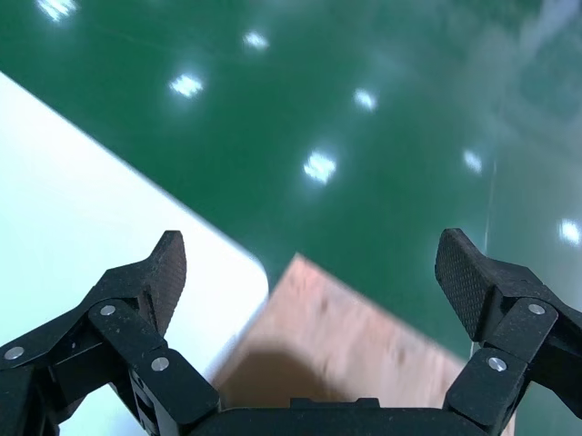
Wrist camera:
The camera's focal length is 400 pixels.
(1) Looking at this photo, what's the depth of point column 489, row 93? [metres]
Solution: 0.661 m
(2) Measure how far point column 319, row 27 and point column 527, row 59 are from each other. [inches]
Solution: 16.2 in
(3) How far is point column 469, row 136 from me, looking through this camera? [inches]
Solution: 23.3 in
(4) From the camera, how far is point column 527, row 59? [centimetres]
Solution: 74.2 cm
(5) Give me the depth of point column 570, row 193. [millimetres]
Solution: 587 mm
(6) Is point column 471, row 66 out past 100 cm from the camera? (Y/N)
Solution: N
